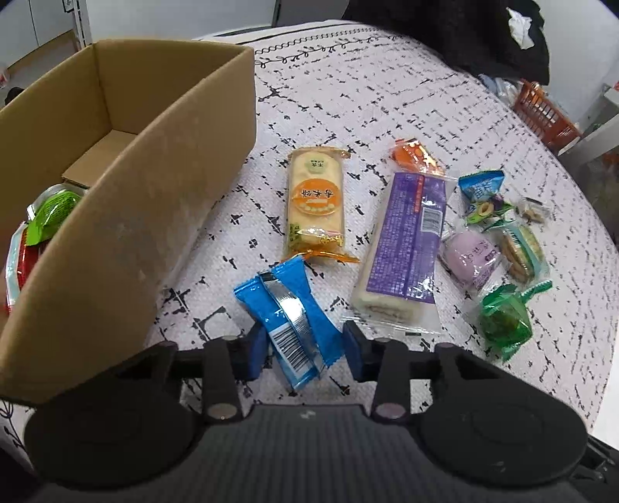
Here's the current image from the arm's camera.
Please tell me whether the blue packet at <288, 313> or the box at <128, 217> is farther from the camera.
The blue packet.

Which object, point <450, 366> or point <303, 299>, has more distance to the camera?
Point <303, 299>.

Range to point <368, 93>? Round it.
11 in.

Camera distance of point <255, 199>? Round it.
8 in.

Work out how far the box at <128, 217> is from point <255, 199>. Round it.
5 in.

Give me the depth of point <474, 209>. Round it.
9 in.

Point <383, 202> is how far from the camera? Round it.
9 in.

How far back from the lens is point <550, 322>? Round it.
7 in.

